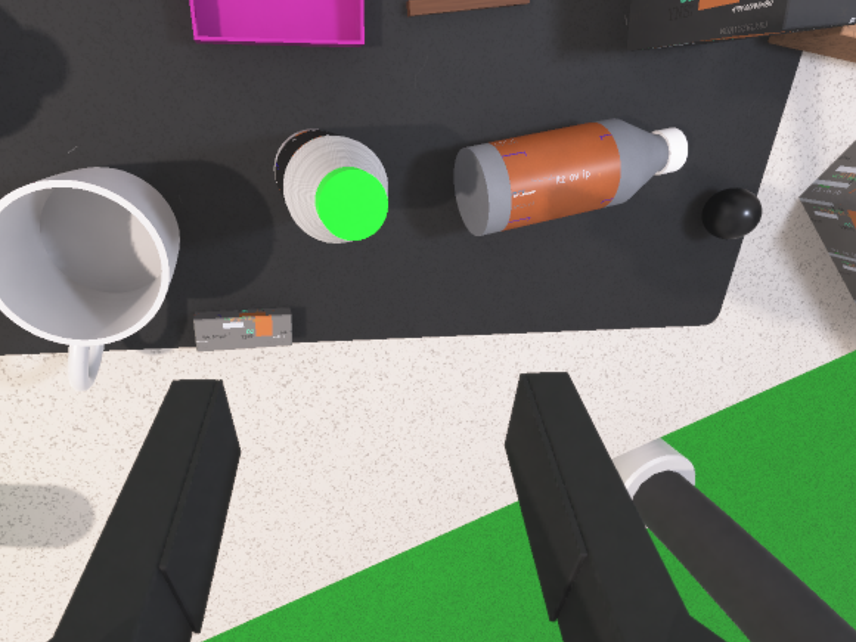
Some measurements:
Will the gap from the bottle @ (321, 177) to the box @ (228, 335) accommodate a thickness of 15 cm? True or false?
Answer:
False
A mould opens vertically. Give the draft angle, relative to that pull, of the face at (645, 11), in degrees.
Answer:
0
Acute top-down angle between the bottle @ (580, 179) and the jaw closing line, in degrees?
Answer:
9
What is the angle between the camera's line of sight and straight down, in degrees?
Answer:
29
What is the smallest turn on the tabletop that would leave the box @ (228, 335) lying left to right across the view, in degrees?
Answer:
4
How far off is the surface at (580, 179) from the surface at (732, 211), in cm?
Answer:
16
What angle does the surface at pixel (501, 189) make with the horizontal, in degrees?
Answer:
9
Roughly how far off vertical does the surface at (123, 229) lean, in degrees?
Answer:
90
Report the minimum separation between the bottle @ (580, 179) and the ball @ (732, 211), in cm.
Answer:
6
